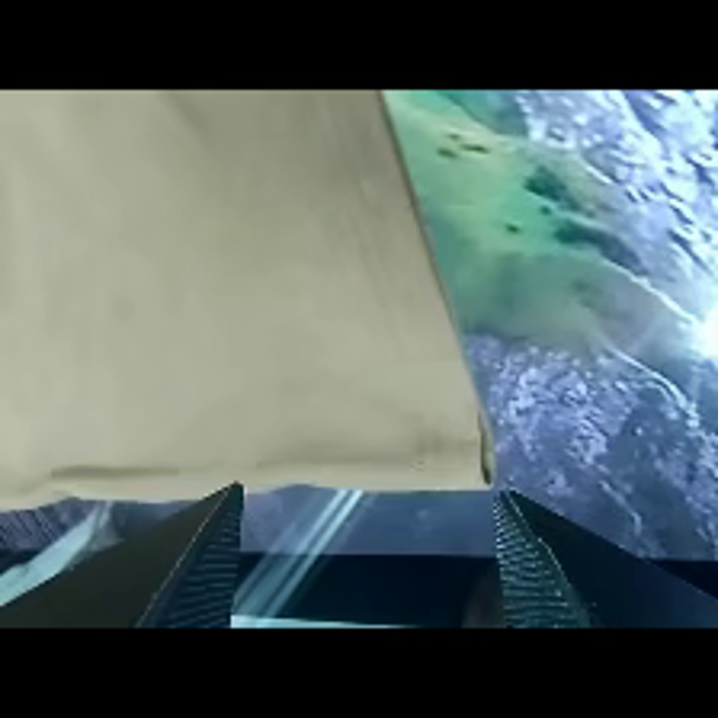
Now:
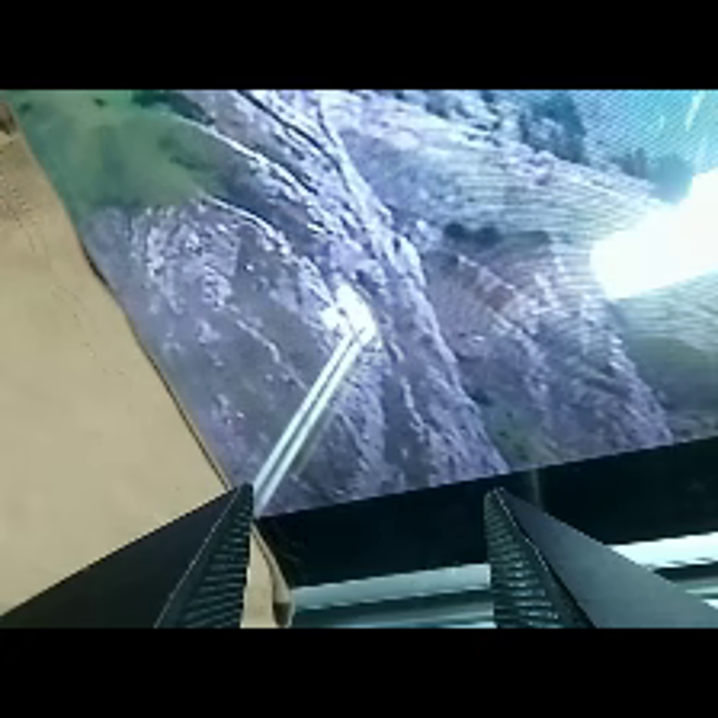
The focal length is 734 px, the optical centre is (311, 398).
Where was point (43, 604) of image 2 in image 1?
on the gripper
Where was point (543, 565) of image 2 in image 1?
on the gripper
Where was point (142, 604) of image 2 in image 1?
on the gripper
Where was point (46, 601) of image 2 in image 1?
on the gripper
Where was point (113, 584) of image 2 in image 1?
on the gripper
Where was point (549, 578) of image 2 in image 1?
on the gripper
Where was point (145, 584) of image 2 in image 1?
on the gripper
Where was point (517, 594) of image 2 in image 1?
on the gripper
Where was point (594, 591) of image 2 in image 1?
on the gripper
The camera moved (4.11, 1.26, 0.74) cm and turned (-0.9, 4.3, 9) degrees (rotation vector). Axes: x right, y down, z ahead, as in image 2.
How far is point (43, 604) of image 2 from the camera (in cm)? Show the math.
Same point in image 1: it moves with the camera, so can't triangulate
Depth by eye ≈ 10.7 cm
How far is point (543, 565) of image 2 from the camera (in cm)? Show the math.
Same point in image 1: it moves with the camera, so can't triangulate
Depth by eye ≈ 13.2 cm
